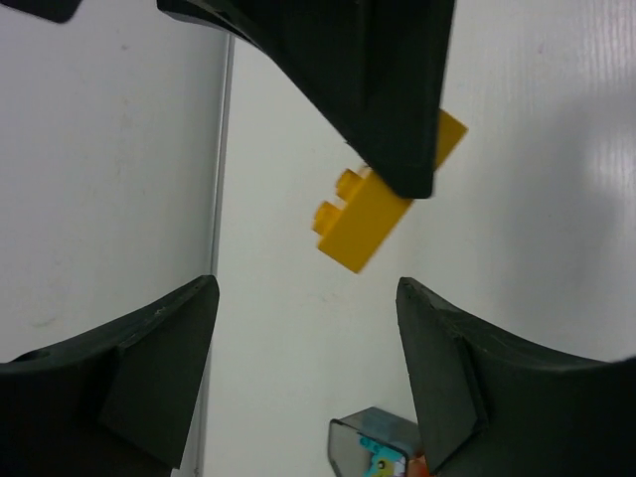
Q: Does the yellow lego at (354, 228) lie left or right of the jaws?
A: right
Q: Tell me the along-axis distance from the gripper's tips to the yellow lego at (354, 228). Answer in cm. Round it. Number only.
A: 1
